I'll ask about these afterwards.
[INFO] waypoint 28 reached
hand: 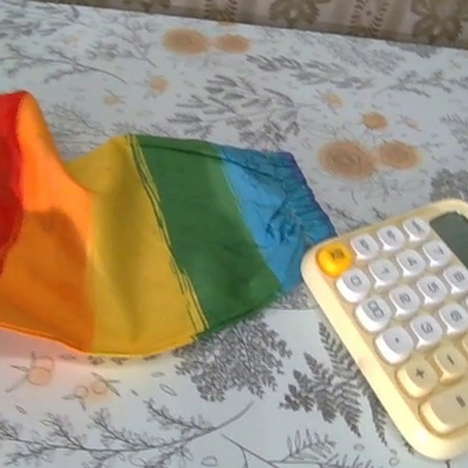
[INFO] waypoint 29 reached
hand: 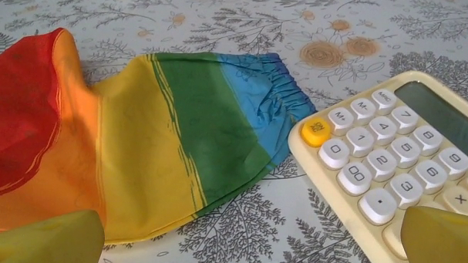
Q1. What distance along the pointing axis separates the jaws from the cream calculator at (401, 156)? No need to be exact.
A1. 77 millimeters

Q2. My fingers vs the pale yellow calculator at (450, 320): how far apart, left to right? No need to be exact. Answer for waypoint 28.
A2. right: 123 millimeters

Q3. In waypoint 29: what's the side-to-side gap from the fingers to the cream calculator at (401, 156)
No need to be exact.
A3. right: 88 millimeters

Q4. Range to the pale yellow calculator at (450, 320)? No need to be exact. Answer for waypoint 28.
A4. 278 millimeters

